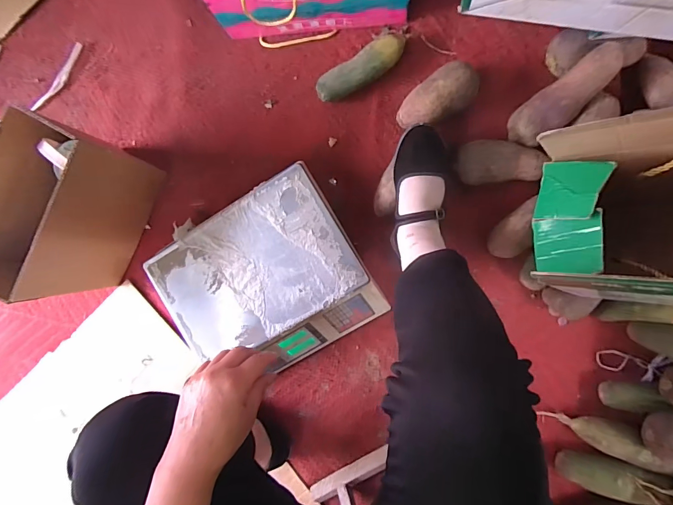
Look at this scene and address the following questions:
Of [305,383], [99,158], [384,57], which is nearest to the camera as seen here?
[99,158]

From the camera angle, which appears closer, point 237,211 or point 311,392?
point 237,211

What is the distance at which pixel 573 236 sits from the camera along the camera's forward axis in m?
0.377

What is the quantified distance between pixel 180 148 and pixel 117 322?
38.9cm

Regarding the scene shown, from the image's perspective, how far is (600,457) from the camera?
64.5 cm

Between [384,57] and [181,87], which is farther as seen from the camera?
[181,87]

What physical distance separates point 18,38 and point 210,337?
0.798 m

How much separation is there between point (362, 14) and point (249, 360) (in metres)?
0.629

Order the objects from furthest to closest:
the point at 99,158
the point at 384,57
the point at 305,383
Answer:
the point at 305,383 > the point at 384,57 > the point at 99,158

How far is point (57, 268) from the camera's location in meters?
0.575

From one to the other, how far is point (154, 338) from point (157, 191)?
309 mm

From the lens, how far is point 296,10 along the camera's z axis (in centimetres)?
63.8

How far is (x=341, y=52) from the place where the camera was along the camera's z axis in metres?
0.705

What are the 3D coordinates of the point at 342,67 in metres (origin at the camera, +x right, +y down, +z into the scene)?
(0.011, -0.324, 0.659)

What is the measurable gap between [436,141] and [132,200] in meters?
0.549

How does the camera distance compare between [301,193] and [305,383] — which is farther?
[305,383]

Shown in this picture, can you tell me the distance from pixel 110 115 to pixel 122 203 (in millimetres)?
252

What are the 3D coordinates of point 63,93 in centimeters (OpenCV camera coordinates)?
(-58.2, -33.8, 78.5)

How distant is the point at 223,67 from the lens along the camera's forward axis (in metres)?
0.742

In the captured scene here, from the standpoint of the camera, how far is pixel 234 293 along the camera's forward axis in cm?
64.4

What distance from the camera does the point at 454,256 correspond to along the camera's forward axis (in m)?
0.471

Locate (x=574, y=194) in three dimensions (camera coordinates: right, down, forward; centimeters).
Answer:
(23.7, -5.7, 37.9)

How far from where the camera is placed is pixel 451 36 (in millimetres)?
683
